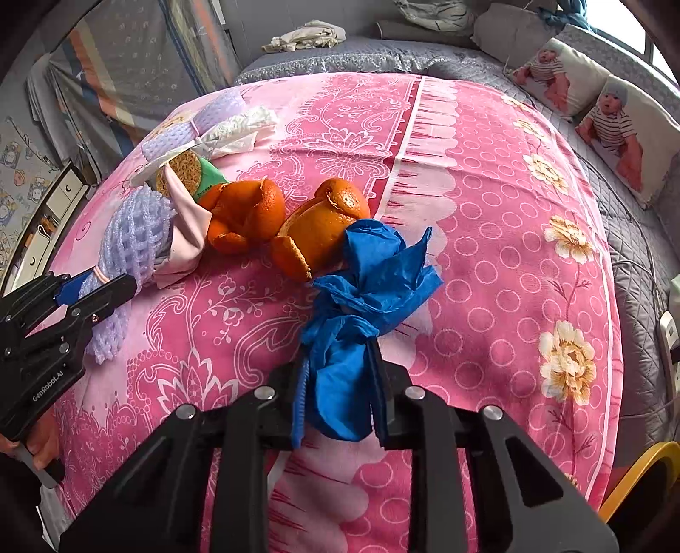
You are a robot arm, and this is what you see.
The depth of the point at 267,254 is 17.0 cm.
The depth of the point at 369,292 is 12.1 cm.
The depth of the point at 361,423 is 8.9 cm.
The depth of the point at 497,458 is 4.6 cm.
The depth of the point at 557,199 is 15.1 cm.
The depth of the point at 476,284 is 13.1 cm.
